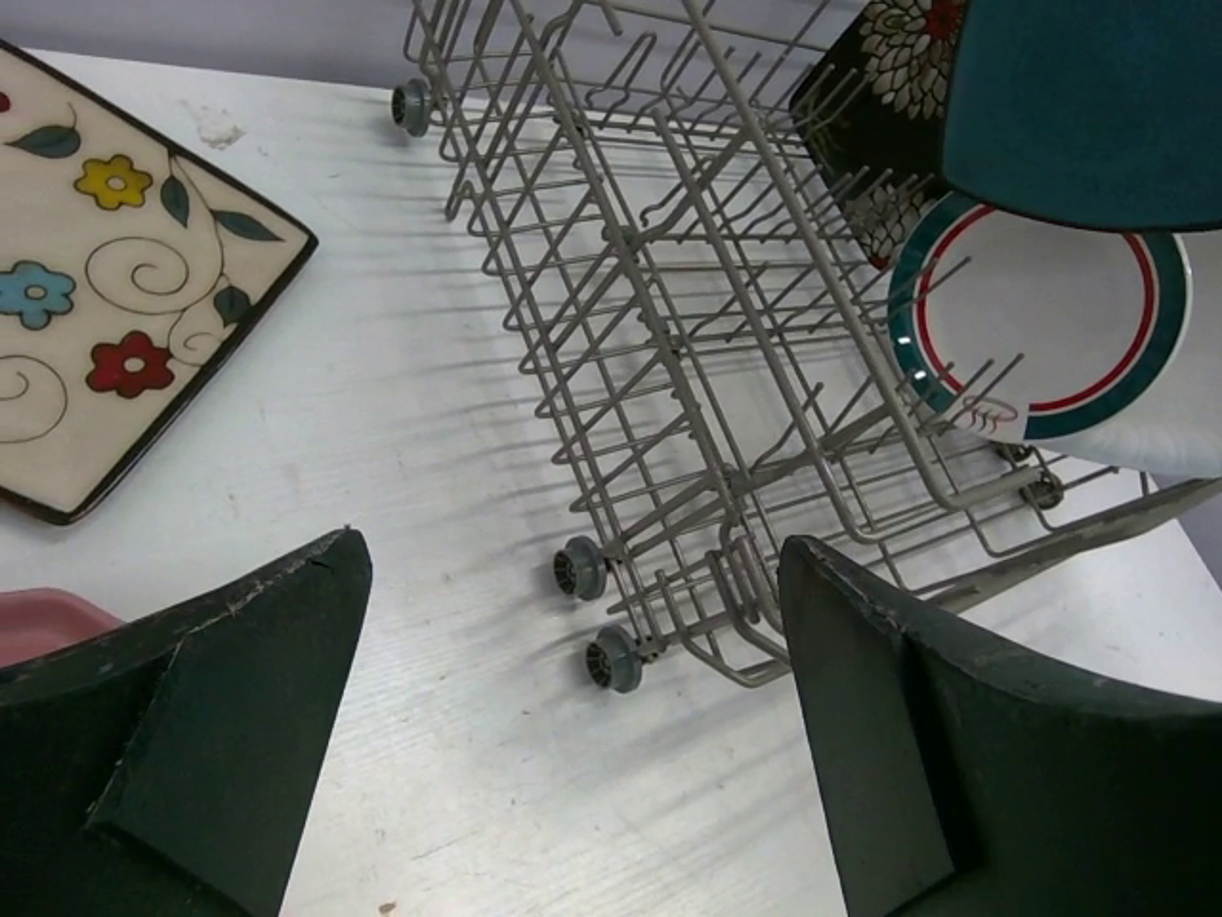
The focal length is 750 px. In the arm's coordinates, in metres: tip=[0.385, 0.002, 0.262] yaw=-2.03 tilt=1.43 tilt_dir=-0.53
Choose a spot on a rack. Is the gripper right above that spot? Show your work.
Rack: pixel (697, 310)
Where the gripper would land: (347, 746)
Error right in the image ≈ 0.196 m
Error up in the image ≈ 0.322 m
Image right, in the arm's axes = (cos(yaw), sin(yaw)) = (cos(-2.03), sin(-2.03)) = (-0.443, -0.896)
Image up, in the arm's axes = (-sin(yaw), cos(yaw)) = (0.896, -0.443)
Move = error right × image right + error up × image up = 0.196 × (-0.443, -0.896) + 0.322 × (0.896, -0.443) = (0.202, -0.318) m
Goal = tip + move = (0.385, 0.002) + (0.202, -0.318) = (0.587, -0.316) m
Length of the move = √(0.202² + (-0.318)²) = 0.377 m
Lined up (within 0.02 m)? 0.377 ≥ 0.02, so no
